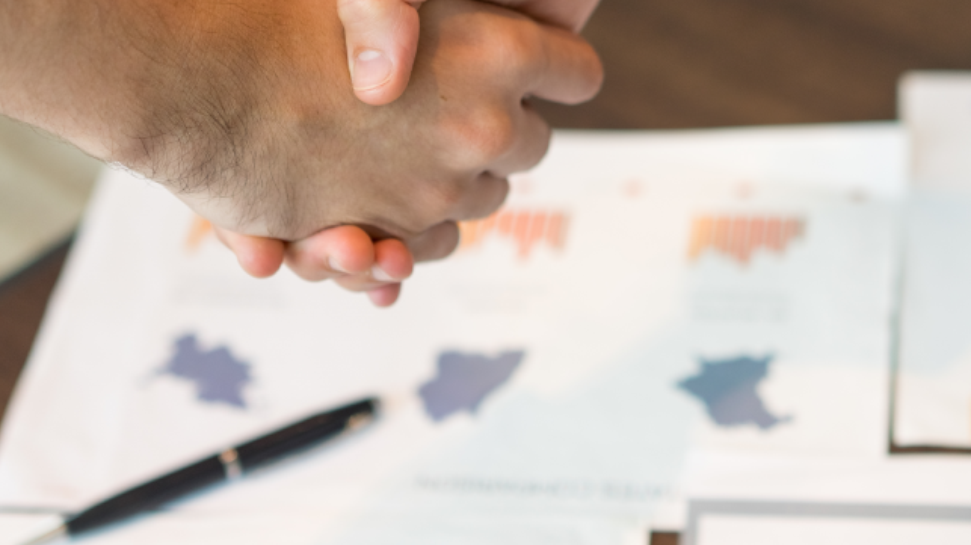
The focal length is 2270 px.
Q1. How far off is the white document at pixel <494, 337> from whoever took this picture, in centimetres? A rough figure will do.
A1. That's 81 centimetres.

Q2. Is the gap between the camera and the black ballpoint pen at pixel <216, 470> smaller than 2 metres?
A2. Yep

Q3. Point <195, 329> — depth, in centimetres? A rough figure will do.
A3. Maybe 84 centimetres.

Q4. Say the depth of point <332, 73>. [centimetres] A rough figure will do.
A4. Roughly 77 centimetres from the viewpoint.

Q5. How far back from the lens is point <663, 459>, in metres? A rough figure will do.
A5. It's roughly 0.76 metres from the lens.

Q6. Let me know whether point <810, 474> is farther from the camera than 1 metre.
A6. Nope

